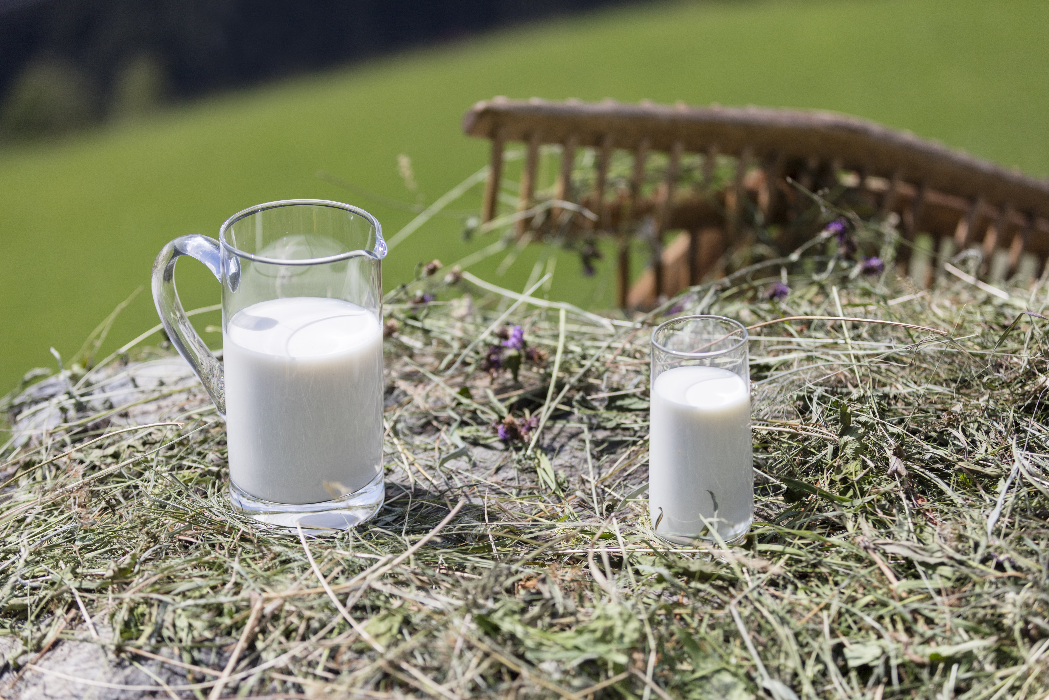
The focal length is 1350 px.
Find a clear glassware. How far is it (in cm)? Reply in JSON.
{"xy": [294, 357], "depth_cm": 84.4}
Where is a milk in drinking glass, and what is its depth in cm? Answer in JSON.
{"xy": [701, 431], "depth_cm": 83.7}
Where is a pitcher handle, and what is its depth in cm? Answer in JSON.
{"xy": [177, 312], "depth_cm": 89.4}
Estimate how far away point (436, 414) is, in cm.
105.7
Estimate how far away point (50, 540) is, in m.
0.887
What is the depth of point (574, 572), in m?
0.835
